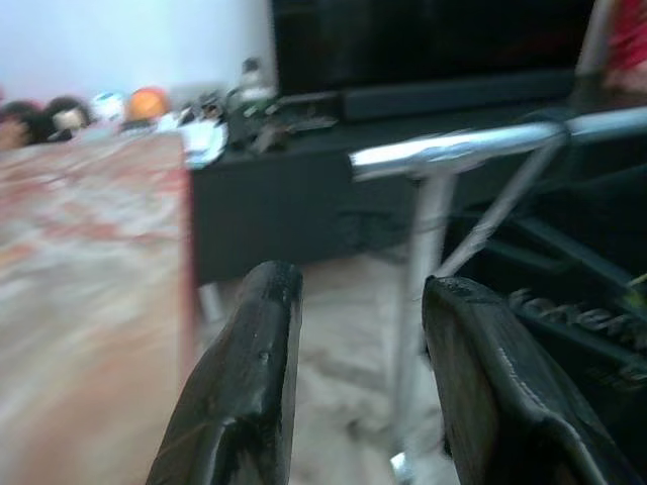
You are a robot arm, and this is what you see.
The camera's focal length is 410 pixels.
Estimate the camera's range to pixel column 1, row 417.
Roughly 0.204 m.
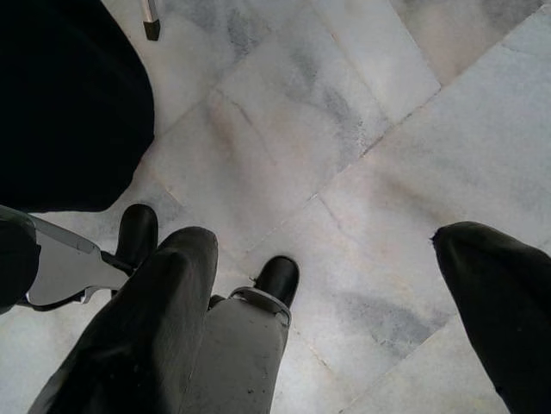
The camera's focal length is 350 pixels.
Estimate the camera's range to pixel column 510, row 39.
Roughly 0.628 m.
